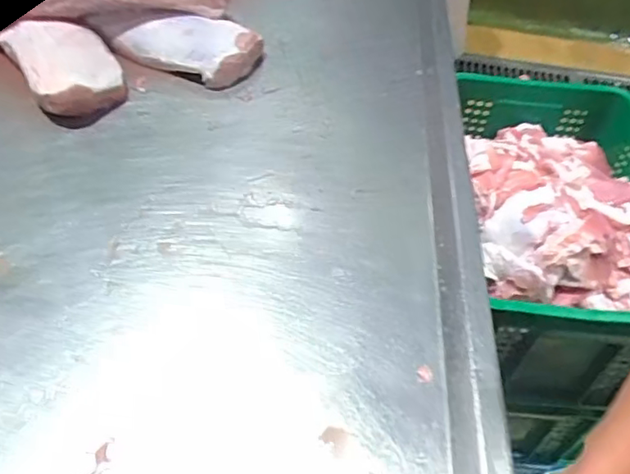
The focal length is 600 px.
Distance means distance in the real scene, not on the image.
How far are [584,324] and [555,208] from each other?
0.18 m

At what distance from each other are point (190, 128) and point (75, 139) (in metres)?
0.16

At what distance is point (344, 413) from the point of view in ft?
1.93

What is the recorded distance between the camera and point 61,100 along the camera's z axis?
2.833 feet

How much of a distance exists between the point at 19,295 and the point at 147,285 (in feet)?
0.47

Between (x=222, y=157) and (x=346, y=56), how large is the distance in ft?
1.07

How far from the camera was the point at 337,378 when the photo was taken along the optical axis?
61.4 centimetres

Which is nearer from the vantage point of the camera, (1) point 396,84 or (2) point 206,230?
(2) point 206,230

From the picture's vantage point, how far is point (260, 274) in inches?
27.48

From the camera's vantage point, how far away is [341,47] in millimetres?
1043

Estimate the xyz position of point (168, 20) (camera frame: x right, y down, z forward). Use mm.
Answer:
(-237, -349, 975)

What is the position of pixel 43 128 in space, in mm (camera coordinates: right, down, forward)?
(-384, -154, 856)

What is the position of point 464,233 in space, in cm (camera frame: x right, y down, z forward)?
(18.2, -0.4, 73.5)

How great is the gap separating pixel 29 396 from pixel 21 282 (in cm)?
15.0

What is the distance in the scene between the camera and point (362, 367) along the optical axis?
62.6 centimetres

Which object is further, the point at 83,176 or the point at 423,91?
the point at 423,91

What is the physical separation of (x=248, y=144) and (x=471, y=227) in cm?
33.4

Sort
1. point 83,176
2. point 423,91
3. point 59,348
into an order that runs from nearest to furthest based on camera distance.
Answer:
1. point 59,348
2. point 83,176
3. point 423,91

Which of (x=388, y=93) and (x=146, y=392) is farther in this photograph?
(x=388, y=93)

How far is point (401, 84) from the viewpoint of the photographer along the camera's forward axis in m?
0.98

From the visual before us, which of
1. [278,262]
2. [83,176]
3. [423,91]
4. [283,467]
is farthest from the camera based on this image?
[423,91]

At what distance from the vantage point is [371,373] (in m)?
0.62

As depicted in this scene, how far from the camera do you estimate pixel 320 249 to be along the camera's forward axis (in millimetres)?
724
